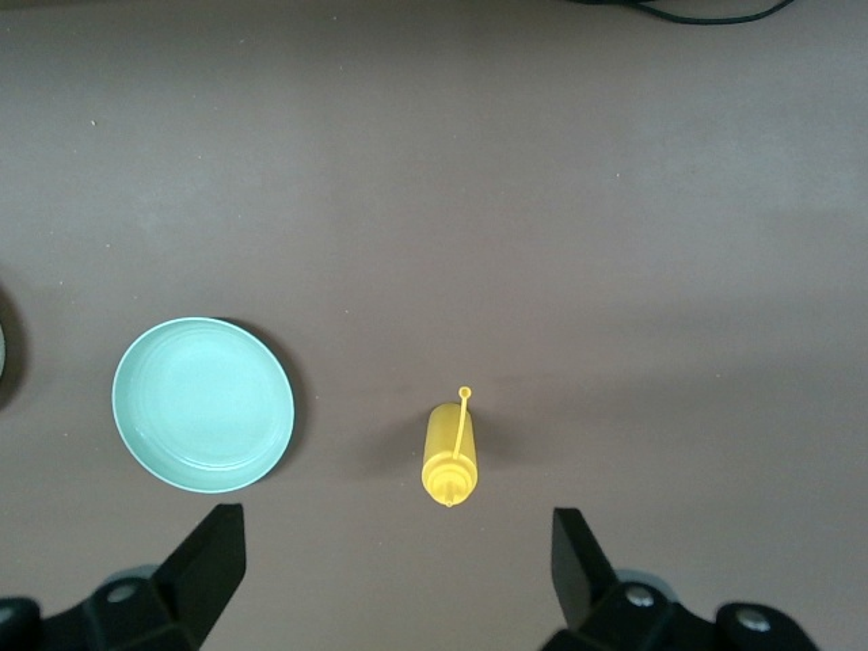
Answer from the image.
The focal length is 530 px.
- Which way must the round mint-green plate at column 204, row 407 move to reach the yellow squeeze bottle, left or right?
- Right
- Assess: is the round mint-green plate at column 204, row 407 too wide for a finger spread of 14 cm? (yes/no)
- Yes
